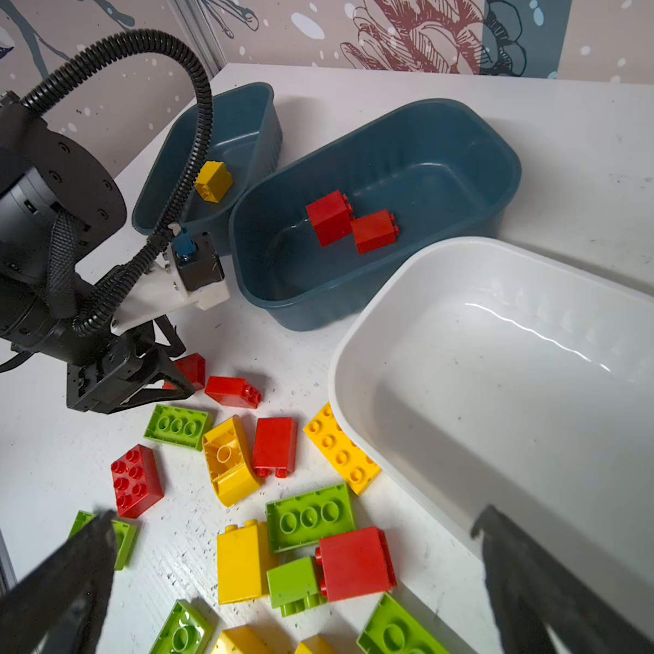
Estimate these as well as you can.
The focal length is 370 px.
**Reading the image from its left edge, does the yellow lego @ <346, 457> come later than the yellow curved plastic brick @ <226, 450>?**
yes

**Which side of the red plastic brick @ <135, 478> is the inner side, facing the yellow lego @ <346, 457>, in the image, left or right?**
right

